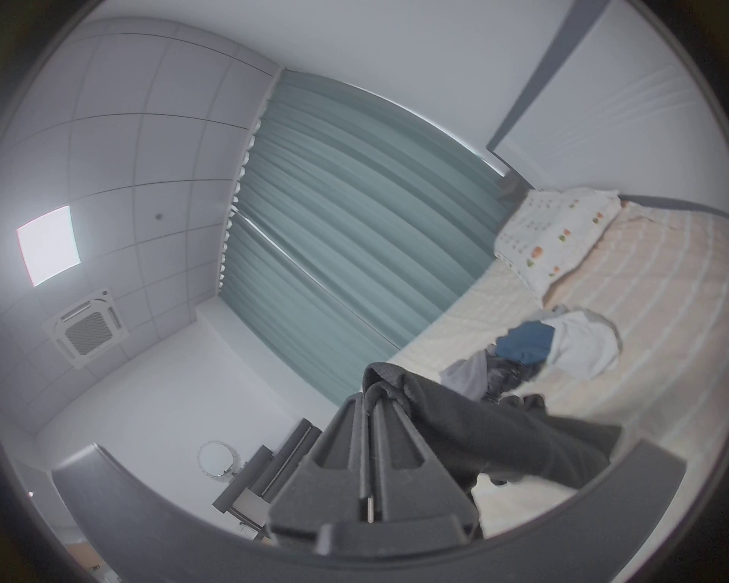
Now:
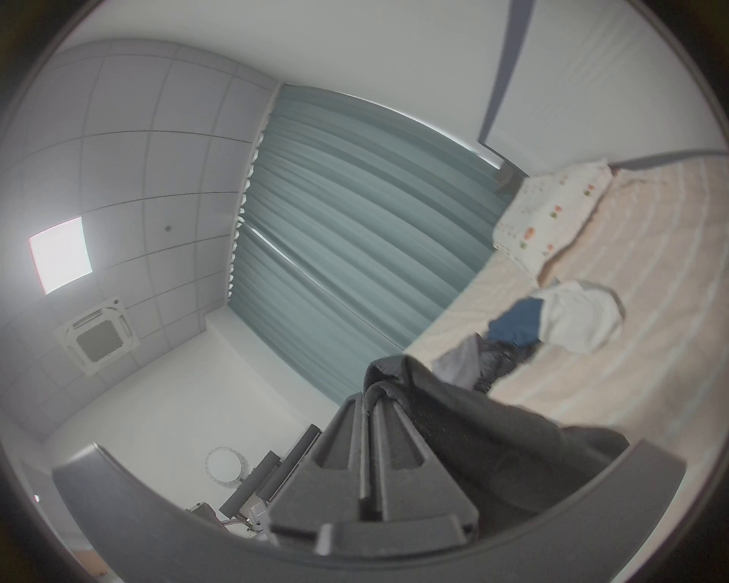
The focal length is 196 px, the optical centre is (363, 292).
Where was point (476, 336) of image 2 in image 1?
[485, 352]
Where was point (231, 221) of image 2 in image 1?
[224, 210]
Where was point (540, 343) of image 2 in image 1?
[545, 364]
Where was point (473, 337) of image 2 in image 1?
[482, 353]
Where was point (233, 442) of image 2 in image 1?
[225, 436]
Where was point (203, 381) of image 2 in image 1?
[193, 374]
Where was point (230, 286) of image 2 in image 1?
[221, 276]
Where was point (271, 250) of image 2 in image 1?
[265, 242]
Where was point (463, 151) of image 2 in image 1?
[468, 154]
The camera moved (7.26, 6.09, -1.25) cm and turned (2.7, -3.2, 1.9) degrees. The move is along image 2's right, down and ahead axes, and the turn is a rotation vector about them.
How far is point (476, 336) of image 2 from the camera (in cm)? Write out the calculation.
Match in image 1: (485, 352)
Lens distortion: too large to triangulate
Depth by eye ≈ 46.0 cm
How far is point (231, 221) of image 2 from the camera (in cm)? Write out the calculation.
Match in image 1: (224, 210)
Lens distortion: too large to triangulate
Depth by eye ≈ 218.3 cm
